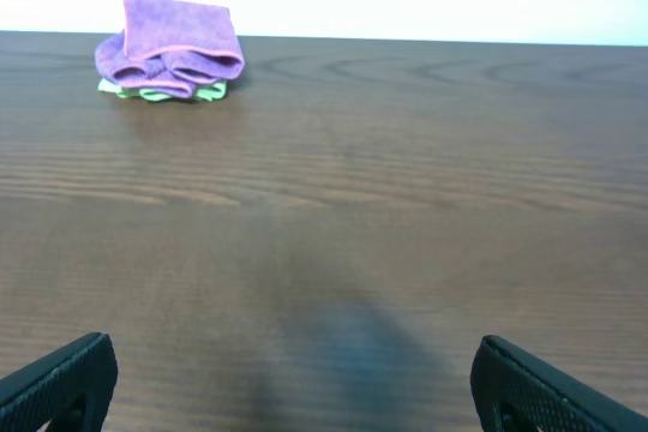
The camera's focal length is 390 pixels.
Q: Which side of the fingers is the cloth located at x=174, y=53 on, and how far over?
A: 118 mm left or so.
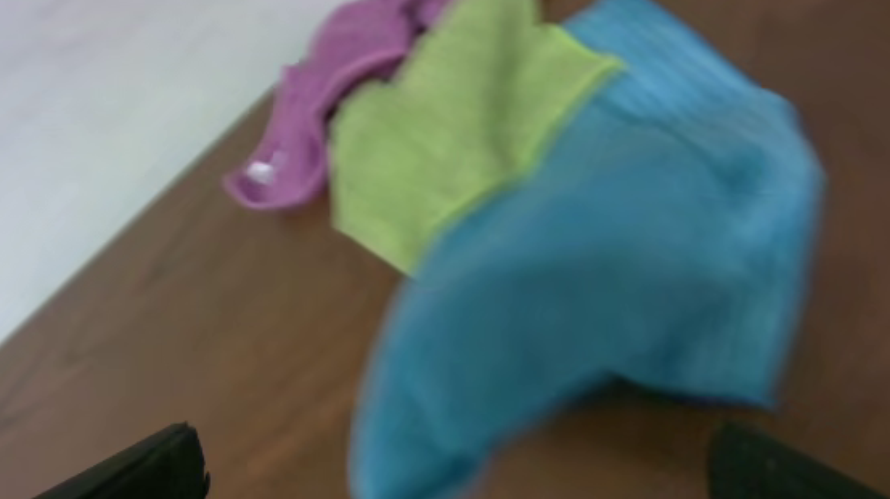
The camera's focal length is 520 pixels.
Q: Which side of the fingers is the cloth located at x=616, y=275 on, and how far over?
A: 63 mm right or so.
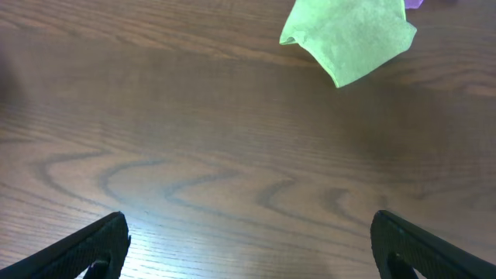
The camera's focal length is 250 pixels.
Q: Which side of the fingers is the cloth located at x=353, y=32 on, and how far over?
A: 158 mm right or so.
